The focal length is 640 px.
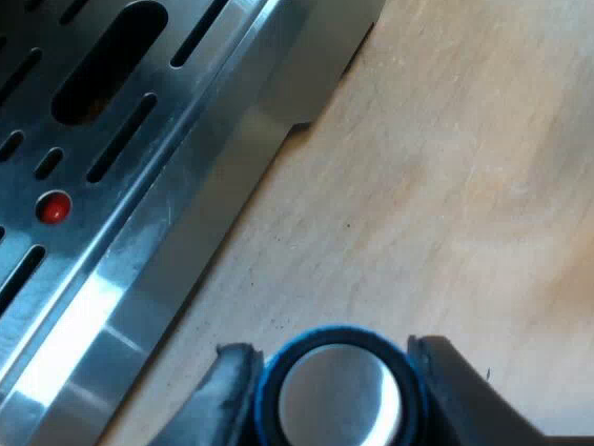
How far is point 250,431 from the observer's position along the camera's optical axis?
0.096 meters

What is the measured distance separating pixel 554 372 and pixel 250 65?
147mm

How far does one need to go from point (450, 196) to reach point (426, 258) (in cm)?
2.9

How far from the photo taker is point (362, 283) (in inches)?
9.35

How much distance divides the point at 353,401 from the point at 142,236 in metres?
0.121

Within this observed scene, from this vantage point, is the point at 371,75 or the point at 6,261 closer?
the point at 6,261

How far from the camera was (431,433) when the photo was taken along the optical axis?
0.096 metres

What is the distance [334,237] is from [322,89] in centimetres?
5.8

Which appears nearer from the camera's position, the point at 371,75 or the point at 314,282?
the point at 314,282

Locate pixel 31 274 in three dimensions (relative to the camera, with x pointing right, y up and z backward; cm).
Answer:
(-7.8, -1.5, -19.2)

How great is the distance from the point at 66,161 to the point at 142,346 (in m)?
0.063

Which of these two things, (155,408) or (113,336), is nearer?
(113,336)

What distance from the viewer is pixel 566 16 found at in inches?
11.24

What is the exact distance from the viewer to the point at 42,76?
0.730 ft

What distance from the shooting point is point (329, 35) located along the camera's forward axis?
0.247 metres

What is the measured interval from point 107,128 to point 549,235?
162mm

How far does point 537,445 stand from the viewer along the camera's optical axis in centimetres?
7.7

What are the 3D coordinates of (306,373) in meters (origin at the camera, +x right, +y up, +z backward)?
(0.001, -0.022, -0.091)

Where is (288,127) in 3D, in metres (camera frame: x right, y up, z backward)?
(-0.003, 0.036, -0.240)

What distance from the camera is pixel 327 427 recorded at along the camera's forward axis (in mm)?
87

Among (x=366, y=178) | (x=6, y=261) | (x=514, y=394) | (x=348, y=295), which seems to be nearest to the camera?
(x=6, y=261)

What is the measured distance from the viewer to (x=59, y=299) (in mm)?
184

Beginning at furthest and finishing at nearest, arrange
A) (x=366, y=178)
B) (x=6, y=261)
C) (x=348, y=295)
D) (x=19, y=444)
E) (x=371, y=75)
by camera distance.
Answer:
1. (x=371, y=75)
2. (x=366, y=178)
3. (x=348, y=295)
4. (x=6, y=261)
5. (x=19, y=444)
